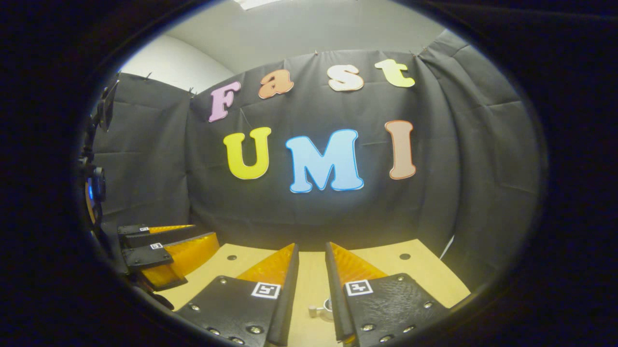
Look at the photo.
### depth check: the spot at pixel <203, 87> beyond the spot at pixel <363, 178>?
Yes.

### i need the depth for the spot at pixel <334, 97>
[millimetres] A rough figure will do. Number only.
682

### Distance of the spot at pixel <302, 59> from the lens in millimetres? A rough figure will do. Number only.
736

### Find the distance between the spot at pixel <191, 129> and the camera. [millimetres] A rough figure will do. Number only.
817

### Could you tell me how far apart the spot at pixel <213, 184> and the spot at pixel <203, 87> really are in millimetres? A rough figure will do. Number only.
1128

### Say the depth of the spot at pixel <300, 120>. [millimetres] A rough figure will do. Number only.
717

### Distance of the spot at pixel <213, 184> from the lens in millimetres? A rough figure will do. Number only.
807

